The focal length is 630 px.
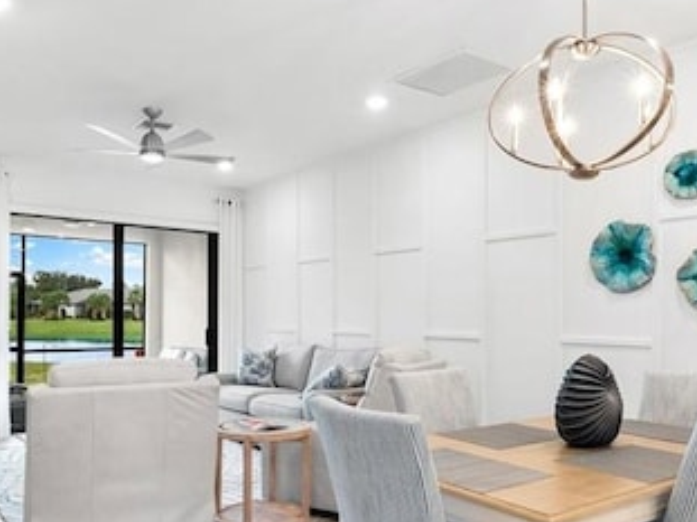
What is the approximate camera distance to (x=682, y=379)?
2.81 meters

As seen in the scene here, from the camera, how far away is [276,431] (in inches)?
137

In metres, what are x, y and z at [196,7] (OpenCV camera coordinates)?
(-0.76, -1.25, 3.27)

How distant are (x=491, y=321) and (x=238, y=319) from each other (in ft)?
12.4

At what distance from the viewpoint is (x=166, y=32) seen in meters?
3.54

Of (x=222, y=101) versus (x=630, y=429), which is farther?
(x=222, y=101)

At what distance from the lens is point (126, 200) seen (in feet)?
22.7

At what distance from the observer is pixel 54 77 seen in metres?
4.18

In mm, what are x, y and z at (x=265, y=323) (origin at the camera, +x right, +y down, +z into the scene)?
(-949, 743, 7232)

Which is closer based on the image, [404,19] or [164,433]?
[164,433]

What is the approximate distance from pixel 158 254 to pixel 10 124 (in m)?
2.56

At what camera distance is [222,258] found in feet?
24.7

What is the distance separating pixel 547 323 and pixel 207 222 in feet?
14.7

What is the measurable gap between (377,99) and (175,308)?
13.6 ft

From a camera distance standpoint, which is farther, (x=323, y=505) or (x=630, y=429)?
(x=323, y=505)

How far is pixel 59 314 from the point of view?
6.87 m

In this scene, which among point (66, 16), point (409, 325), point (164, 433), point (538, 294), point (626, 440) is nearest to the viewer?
point (626, 440)

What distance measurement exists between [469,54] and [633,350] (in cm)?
200

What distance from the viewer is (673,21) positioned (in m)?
3.40

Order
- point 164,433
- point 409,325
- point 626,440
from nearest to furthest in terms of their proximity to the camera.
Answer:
point 626,440 → point 164,433 → point 409,325

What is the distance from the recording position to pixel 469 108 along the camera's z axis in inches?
190

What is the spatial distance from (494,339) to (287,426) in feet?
5.76

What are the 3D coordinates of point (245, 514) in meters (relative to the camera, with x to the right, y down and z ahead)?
(-0.54, 1.33, 3.22)
